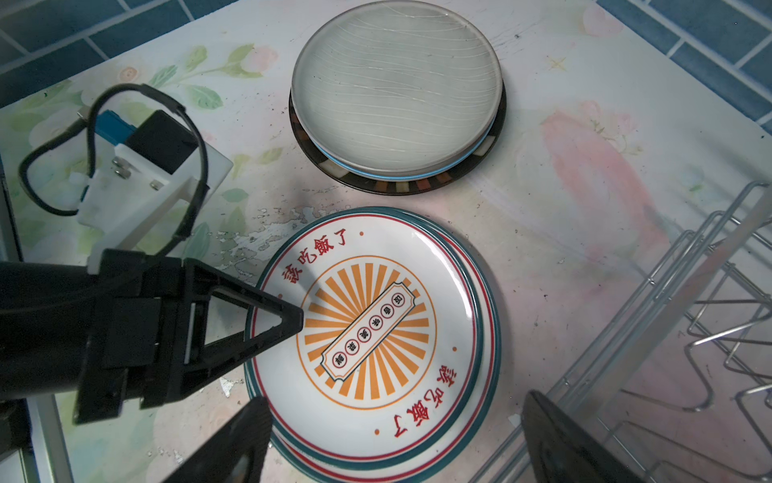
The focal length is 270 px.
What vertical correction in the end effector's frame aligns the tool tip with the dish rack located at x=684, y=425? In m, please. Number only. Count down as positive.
0.121
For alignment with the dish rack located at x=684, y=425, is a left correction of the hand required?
Nope
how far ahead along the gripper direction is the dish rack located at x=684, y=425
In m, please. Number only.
0.069
